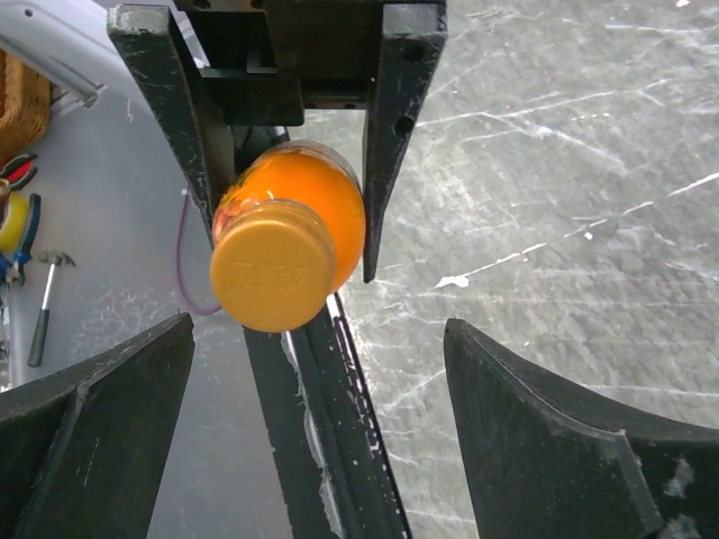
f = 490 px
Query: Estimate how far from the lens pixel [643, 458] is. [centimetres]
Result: roughly 5.3 cm
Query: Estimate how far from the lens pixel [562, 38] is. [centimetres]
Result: roughly 53.2 cm
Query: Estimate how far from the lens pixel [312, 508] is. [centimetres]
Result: roughly 49.1 cm
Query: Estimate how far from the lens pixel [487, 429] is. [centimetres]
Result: roughly 10.7 cm
